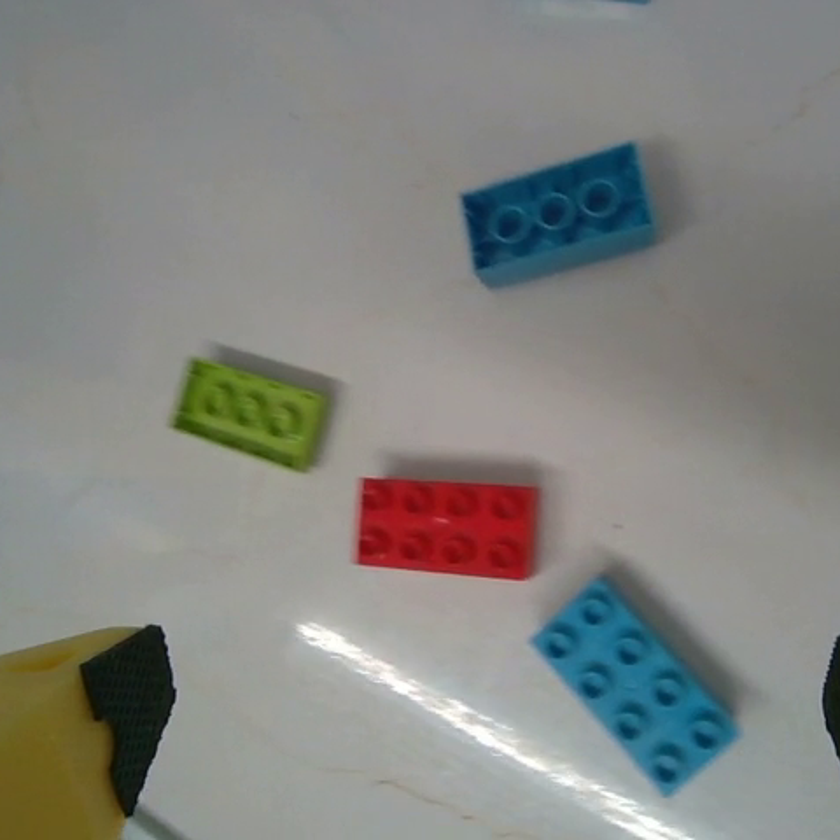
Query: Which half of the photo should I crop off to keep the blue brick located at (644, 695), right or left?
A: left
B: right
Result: A
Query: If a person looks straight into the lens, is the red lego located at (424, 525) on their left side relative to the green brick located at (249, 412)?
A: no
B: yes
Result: B
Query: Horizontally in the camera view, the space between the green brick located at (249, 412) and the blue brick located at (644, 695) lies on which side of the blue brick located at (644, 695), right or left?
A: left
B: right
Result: A
